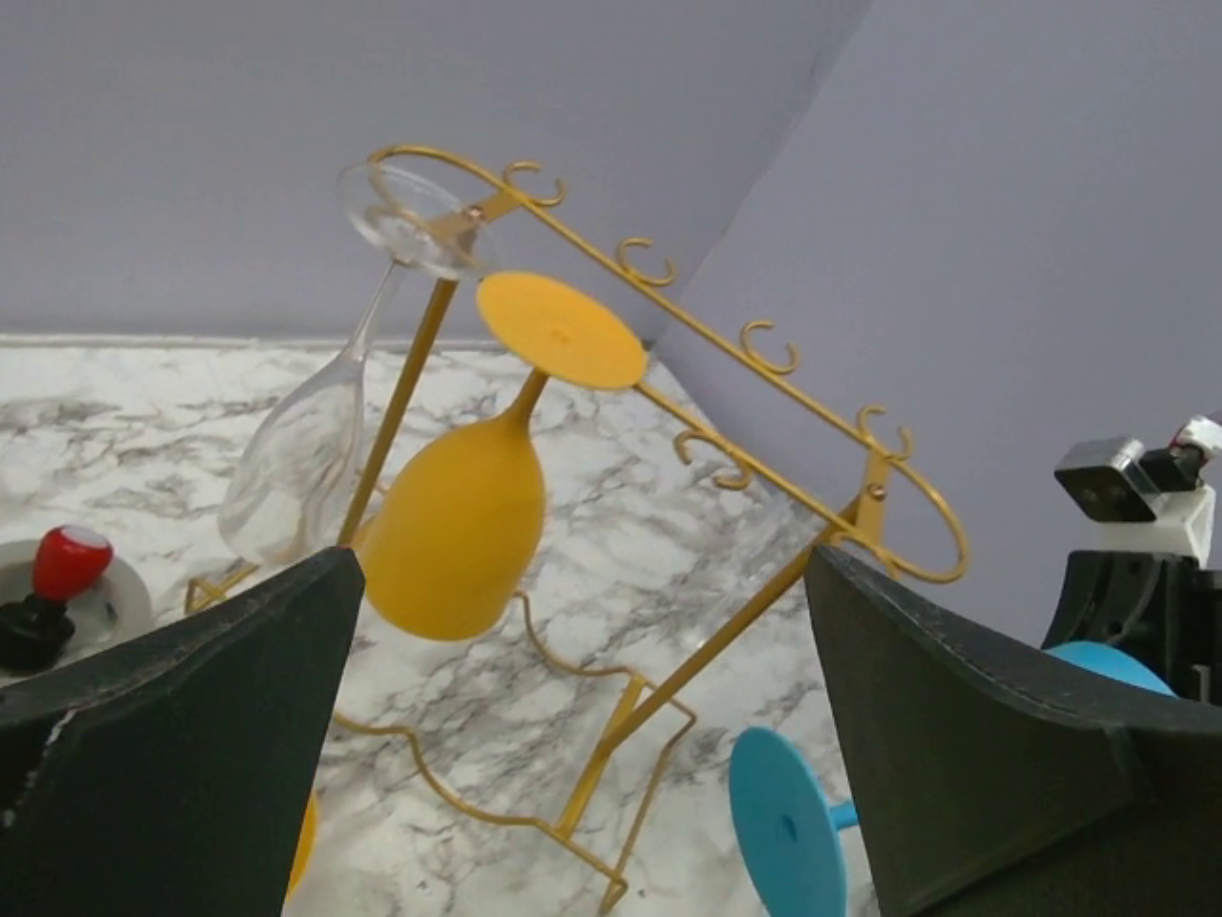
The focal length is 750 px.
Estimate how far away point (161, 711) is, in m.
0.084
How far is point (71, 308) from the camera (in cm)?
60.0
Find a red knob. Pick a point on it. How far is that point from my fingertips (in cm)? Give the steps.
Where the fingertips would meet: at (583, 562), depth ≈ 14.9 cm
Red knob: at (73, 554), depth ≈ 41.3 cm
Ahead = object depth − fingertip depth = 41.3 − 14.9 = 26.4 cm
Right of the fingertips ≈ -29.7 cm
Down from the fingertips ≈ 3.0 cm
Distance = √(ahead² + right² + down²) = √(26.4² + (-29.7)² + 3.0²) = 39.9 cm
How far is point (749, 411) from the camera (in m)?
1.002
